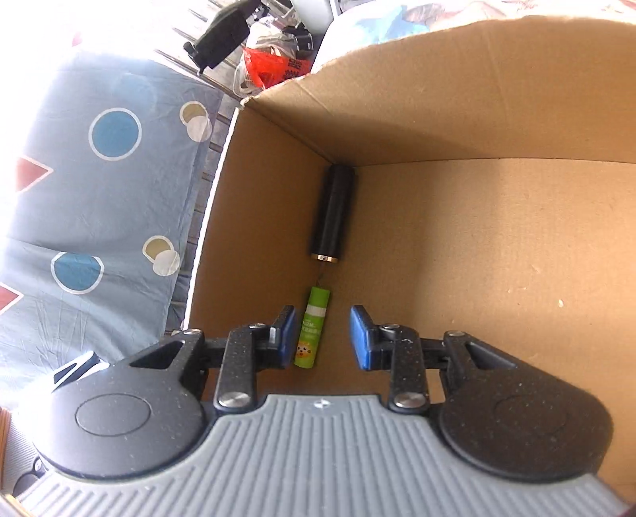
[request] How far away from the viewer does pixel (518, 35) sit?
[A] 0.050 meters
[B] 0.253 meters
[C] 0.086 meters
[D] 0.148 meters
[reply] C
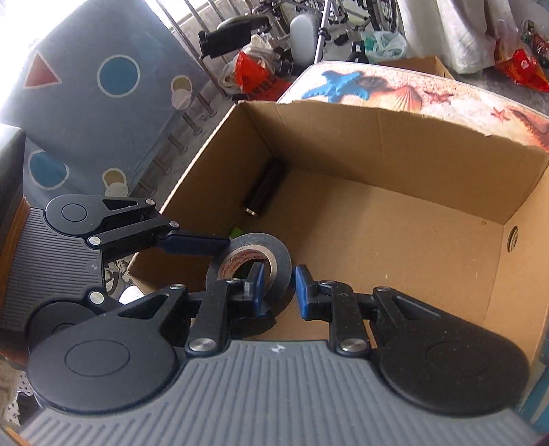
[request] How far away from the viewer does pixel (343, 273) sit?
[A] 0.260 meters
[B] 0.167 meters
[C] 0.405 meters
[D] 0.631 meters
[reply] A
